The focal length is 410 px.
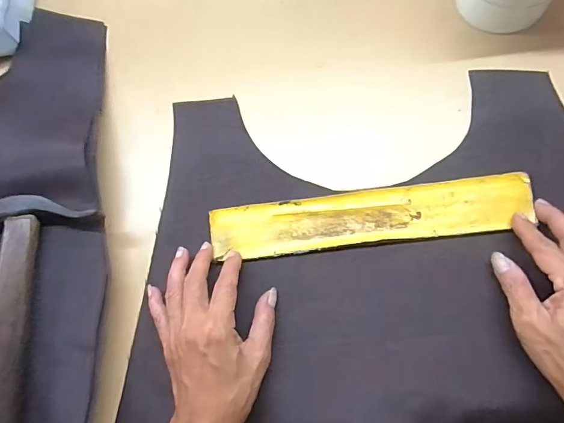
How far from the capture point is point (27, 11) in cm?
43.0

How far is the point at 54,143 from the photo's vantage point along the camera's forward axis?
0.350 meters

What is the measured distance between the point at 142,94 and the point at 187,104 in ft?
0.153

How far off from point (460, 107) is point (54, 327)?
0.392 metres

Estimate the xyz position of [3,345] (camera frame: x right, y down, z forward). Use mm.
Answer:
(-203, 98, 295)

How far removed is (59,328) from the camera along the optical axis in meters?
0.316

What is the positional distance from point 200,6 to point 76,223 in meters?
0.275

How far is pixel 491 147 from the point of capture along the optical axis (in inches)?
14.10

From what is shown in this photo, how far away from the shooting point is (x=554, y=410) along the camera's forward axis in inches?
11.05

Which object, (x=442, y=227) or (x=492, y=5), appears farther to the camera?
(x=492, y=5)

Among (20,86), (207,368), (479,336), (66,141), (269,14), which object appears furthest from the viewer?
(269,14)

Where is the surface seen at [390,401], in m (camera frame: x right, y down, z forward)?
(0.081, 0.142, 0.302)

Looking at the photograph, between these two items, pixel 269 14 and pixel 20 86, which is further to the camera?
pixel 269 14

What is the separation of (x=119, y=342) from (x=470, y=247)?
0.297m

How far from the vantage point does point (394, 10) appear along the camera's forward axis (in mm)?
422

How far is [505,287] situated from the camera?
12.18 inches

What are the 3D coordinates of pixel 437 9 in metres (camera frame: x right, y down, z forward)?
(0.157, -0.204, 0.409)

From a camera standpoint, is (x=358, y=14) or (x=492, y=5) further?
(x=358, y=14)

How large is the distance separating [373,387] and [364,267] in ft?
0.299

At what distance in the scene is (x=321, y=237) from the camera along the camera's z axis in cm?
34.7

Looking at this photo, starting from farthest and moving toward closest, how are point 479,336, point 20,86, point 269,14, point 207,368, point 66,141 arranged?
1. point 269,14
2. point 20,86
3. point 66,141
4. point 479,336
5. point 207,368

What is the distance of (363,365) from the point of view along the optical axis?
31.4 centimetres

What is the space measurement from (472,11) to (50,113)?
40.3 centimetres
